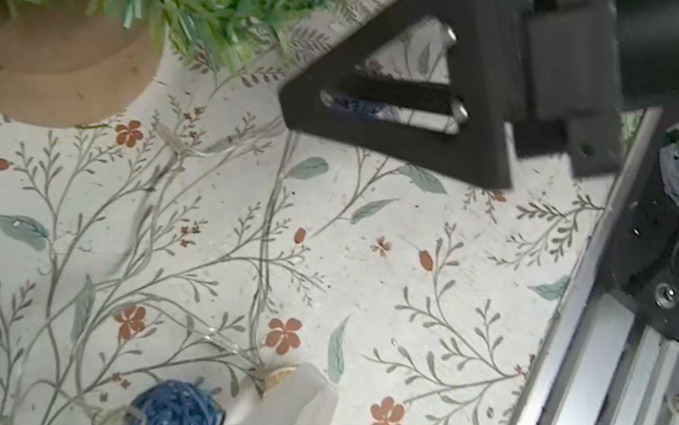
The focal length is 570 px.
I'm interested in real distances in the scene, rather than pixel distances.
What distance is there between the spot at 251,276 and the spot at 586,50?
181 millimeters
How far does the spot at 251,276 lie from the point of view of this shot?
280 millimeters
what depth is the spot at 134,127 at
284 millimeters
Given the spot at 259,172 and the spot at 80,395, return the one closer to the camera.
the spot at 80,395
Compute the depth of the spot at 52,263 in camera coordinates.
254 millimeters
Which is nearer in depth, the spot at 586,50 or the spot at 128,134?
the spot at 586,50
